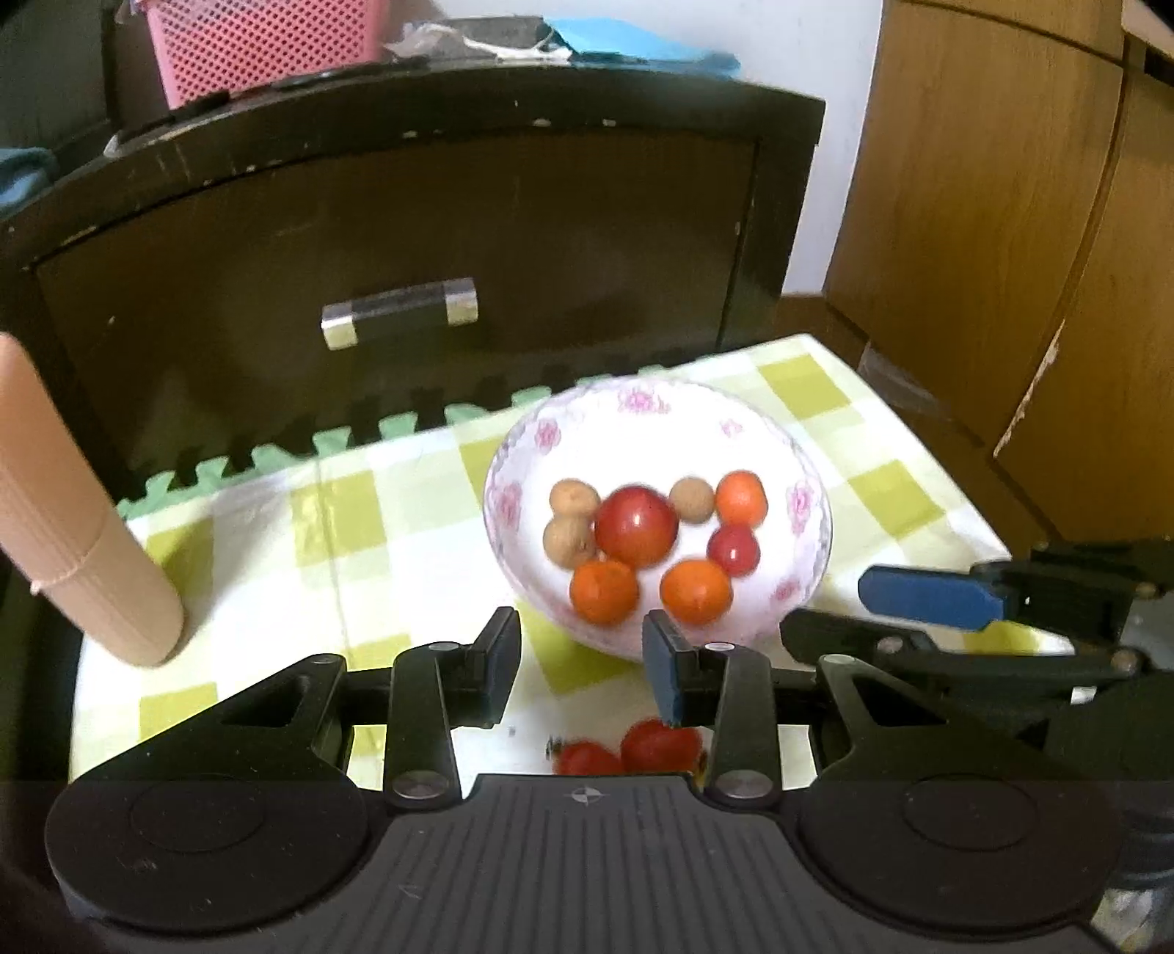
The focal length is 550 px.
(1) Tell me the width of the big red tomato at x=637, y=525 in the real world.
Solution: 4.0 centimetres
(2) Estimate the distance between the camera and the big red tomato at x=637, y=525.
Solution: 26.0 centimetres
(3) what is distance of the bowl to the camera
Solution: 33.6 centimetres
